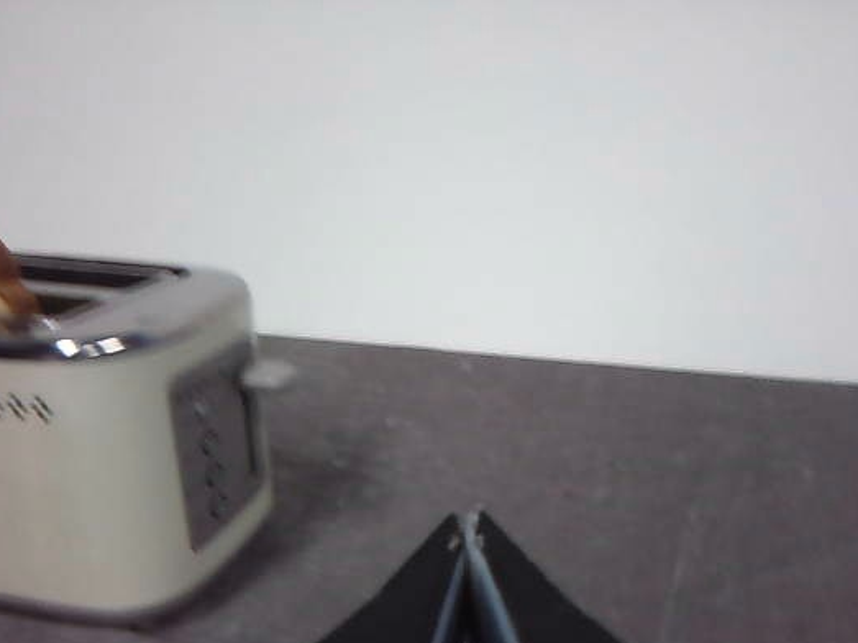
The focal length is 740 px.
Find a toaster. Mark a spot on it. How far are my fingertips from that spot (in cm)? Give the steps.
Where the fingertips would meet: pixel (473, 566), depth ≈ 12.3 cm
Toaster: pixel (102, 456), depth ≈ 37.0 cm
Ahead = object depth - fingertip depth = 37.0 - 12.3 = 24.7 cm
Right of the fingertips ≈ -18.3 cm
Down from the fingertips ≈ 0.4 cm
Total distance = sqrt(ahead^2 + right^2 + down^2) = sqrt(24.7^2 + (-18.3)^2 + 0.4^2) = 30.7 cm
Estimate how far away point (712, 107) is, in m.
0.69
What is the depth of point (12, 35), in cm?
79.7
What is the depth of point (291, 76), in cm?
75.9
